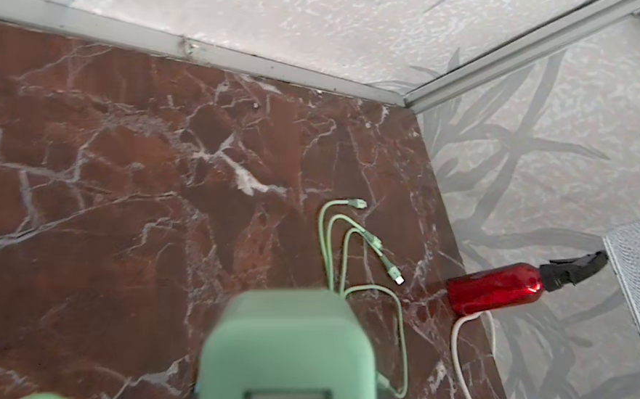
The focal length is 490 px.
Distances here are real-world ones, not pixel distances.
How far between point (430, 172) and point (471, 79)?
0.509 ft

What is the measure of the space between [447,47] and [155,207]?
1.644 feet

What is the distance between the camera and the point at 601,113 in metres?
0.705

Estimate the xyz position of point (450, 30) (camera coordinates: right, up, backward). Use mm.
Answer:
(171, 212, -638)

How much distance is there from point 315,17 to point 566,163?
0.457m

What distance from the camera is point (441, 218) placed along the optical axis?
74.9cm

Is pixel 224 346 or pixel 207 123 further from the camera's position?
pixel 207 123

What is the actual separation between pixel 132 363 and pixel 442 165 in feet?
2.091

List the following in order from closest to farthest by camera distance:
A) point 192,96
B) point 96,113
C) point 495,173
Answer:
1. point 96,113
2. point 192,96
3. point 495,173

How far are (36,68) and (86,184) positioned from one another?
7.6 cm

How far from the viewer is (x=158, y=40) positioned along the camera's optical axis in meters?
0.398

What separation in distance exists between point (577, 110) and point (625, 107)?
0.057 meters

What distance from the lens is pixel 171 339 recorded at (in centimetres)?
32.6

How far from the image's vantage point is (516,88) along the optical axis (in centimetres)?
75.9

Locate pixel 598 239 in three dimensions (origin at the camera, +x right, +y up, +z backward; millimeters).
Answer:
(391, -47, -722)

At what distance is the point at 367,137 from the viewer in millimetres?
629

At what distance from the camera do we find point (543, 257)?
76.1cm

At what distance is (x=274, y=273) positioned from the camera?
423 millimetres

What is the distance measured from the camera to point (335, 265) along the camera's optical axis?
1.629 feet

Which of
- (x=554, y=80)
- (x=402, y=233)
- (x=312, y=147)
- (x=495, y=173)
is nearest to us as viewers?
(x=312, y=147)

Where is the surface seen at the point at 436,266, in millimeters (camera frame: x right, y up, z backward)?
(154, -80, -681)

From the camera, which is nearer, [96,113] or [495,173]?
[96,113]

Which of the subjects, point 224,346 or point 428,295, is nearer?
point 224,346
